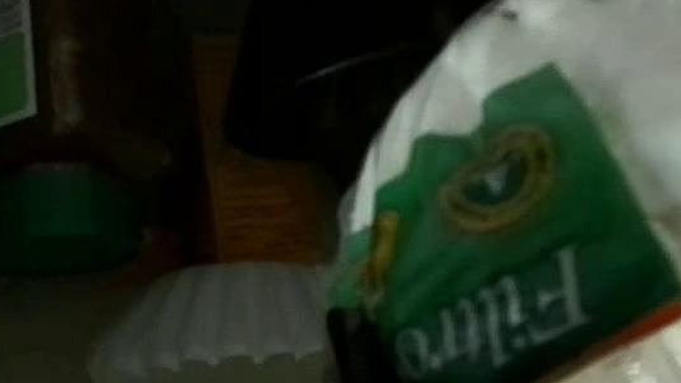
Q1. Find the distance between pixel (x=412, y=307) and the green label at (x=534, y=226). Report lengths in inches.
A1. 0.9

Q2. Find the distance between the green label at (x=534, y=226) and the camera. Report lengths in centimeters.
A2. 12.3

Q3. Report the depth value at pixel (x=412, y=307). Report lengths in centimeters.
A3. 13.7

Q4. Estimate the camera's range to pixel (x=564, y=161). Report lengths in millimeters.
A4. 122

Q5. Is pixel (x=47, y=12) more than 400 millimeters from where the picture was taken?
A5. no

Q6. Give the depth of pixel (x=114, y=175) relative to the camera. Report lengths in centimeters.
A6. 33.2

